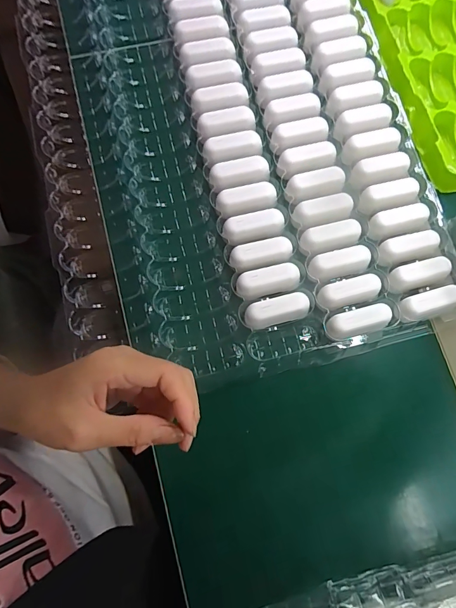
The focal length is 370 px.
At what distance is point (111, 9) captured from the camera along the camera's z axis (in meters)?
0.476

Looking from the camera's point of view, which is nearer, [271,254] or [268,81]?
[271,254]

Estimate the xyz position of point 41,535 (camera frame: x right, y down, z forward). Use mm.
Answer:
(-129, 165, 280)

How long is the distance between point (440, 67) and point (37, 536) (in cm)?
61.2

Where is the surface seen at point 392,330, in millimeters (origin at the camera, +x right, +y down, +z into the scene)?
(169, 27, 354)

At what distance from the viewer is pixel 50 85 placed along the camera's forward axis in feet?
1.459

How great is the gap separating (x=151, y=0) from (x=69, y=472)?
0.550 m

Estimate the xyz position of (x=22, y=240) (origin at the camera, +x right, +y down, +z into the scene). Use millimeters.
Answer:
(-515, -164, 1037)

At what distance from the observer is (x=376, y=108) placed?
39.3 centimetres

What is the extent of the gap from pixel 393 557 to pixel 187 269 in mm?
332

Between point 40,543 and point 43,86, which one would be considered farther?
point 43,86

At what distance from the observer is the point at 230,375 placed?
36.0 cm

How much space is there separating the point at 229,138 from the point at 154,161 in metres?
0.087

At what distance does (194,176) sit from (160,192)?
0.133 feet

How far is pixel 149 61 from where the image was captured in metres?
0.456

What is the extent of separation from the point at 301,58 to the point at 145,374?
0.392 meters

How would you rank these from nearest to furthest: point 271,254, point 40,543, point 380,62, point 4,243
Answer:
point 40,543, point 271,254, point 380,62, point 4,243

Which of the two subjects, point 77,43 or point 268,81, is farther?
point 77,43

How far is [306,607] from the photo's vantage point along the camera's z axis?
295 mm

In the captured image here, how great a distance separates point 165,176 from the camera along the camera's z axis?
1.381 ft

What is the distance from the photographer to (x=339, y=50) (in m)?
0.414

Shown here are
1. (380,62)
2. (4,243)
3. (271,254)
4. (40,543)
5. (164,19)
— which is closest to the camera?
(40,543)

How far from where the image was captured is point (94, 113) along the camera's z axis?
0.438 m
